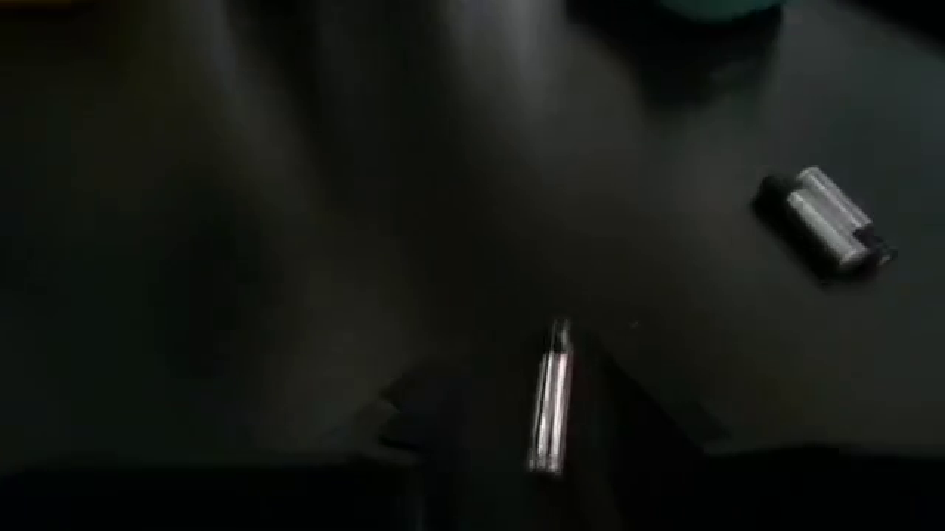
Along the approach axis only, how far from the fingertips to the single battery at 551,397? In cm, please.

1.8cm

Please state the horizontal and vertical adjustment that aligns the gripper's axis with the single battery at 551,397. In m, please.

0.010m to the right, 0.026m down

